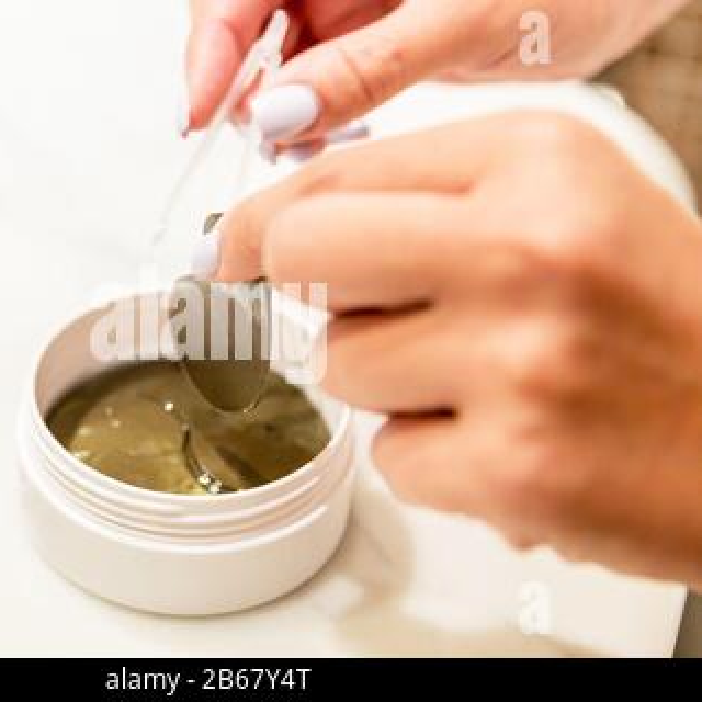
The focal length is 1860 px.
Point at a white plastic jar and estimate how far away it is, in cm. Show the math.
Pixel: (176, 525)
Edge pixels: (23, 468), (330, 556)
Span in the image = √((330 - 23)² + (556 - 468)²) = 319 px
Real span ≈ 7.0 cm
Depth = focal length · real span / span in the image = 1860 · 7.0 / 319 = 40.8 cm
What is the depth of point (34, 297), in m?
0.493
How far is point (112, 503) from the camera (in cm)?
40.1
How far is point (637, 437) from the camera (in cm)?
32.5
